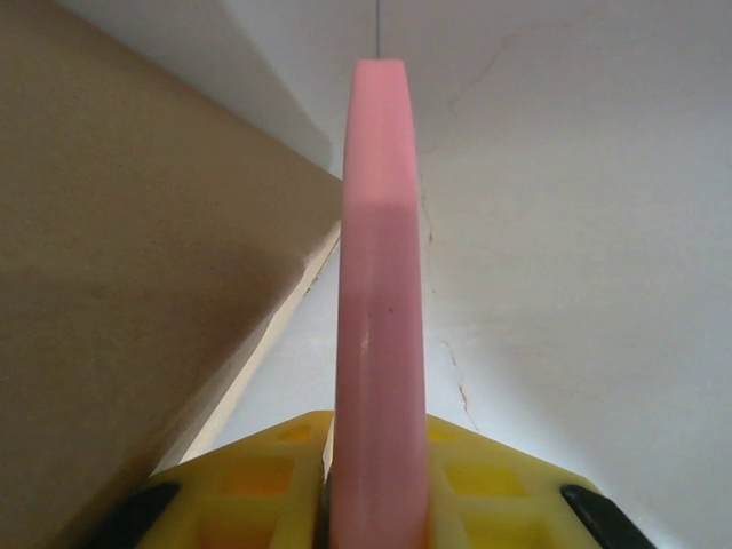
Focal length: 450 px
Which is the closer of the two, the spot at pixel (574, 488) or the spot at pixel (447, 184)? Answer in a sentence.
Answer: The spot at pixel (574, 488) is nearer.
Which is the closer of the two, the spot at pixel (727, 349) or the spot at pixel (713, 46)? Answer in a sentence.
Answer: The spot at pixel (713, 46) is nearer.
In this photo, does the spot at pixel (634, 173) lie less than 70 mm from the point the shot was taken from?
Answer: No.
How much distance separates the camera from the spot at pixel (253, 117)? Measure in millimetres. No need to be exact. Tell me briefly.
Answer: Roughly 175 mm from the viewpoint.
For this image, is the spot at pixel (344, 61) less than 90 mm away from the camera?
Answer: No.
